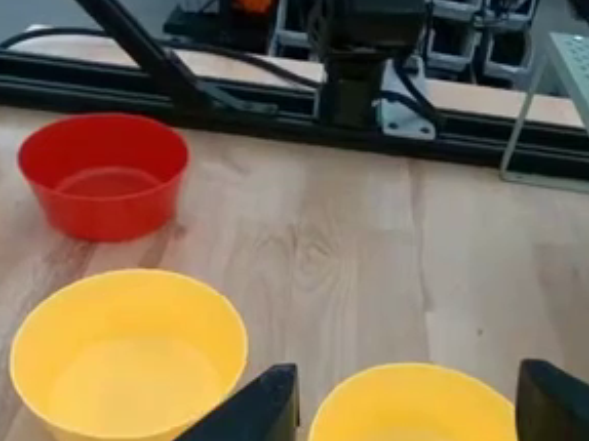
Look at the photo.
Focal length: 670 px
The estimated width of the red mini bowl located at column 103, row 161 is 11.1 cm.
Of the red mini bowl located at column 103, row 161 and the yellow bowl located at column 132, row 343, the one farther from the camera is the red mini bowl.
